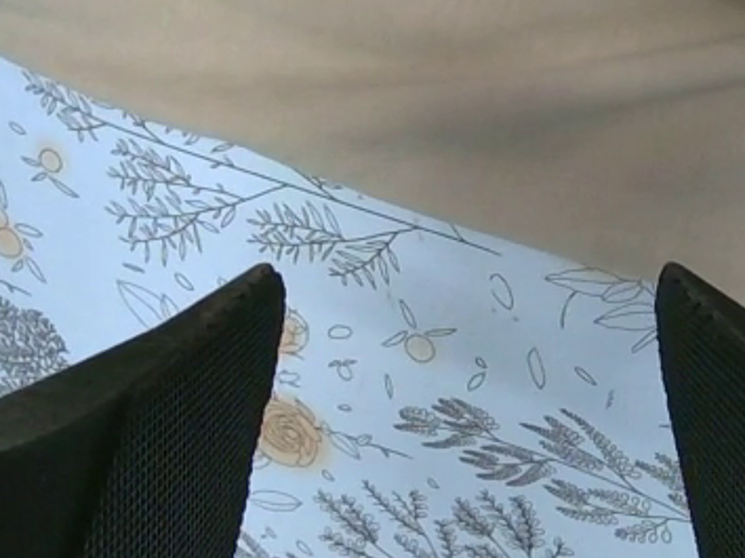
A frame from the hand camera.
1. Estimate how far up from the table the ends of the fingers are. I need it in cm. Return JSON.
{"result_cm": 6.5}
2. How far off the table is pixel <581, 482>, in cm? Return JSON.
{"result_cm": 0.0}
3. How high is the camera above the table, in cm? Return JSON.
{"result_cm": 19.1}
